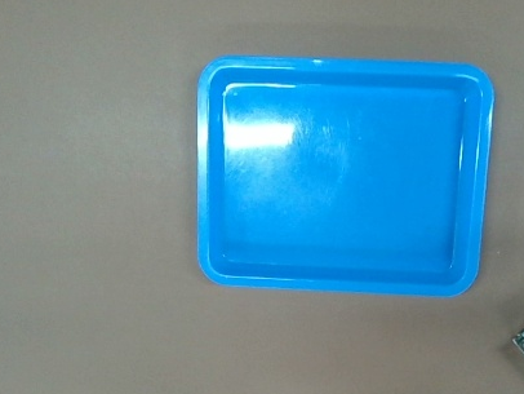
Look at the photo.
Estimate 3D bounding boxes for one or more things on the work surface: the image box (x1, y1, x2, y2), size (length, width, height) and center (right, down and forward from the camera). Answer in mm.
blue plastic tray: [197, 57, 494, 296]; [328, 262, 29]; [94, -20, 592] mm

